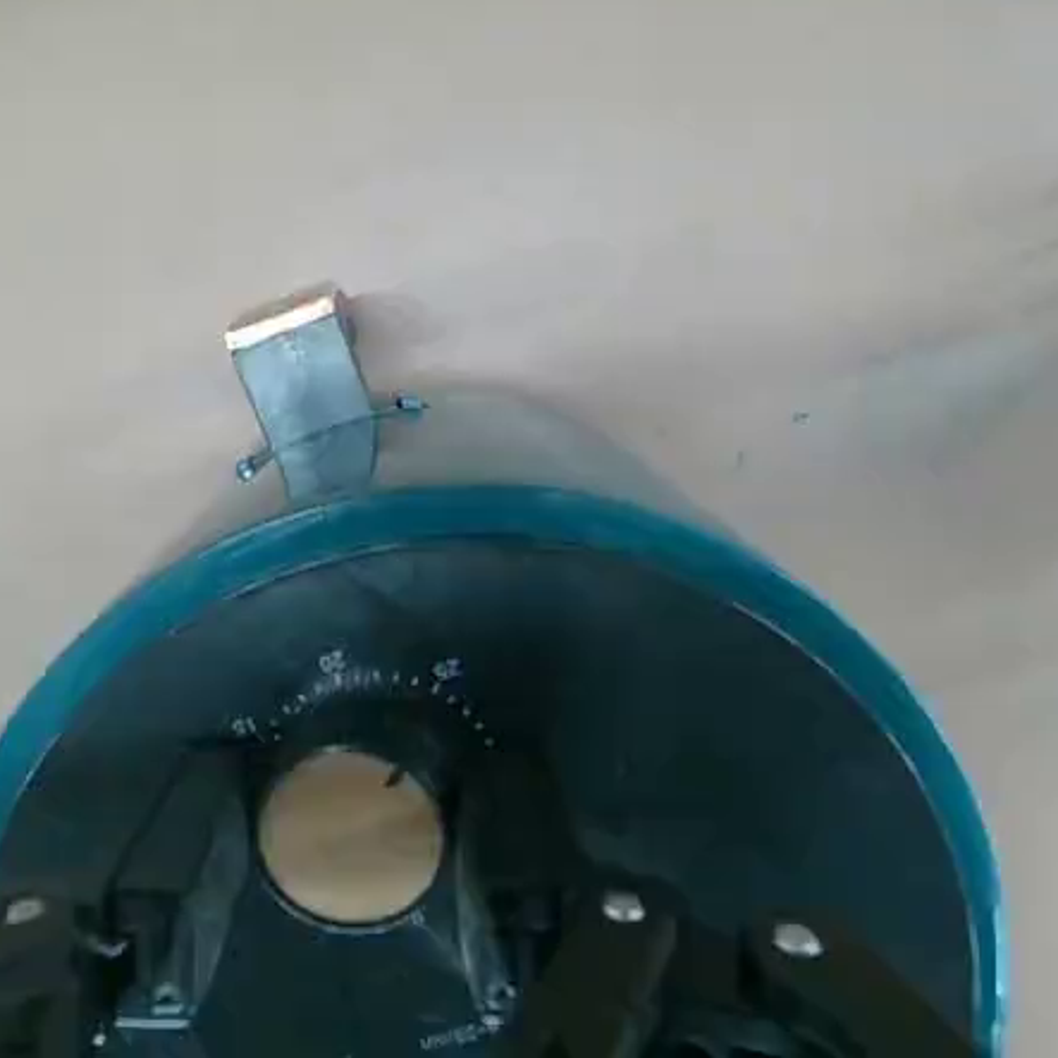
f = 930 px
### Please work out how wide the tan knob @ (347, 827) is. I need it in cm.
3.0 cm

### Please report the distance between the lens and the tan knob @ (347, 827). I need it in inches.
5.8 in

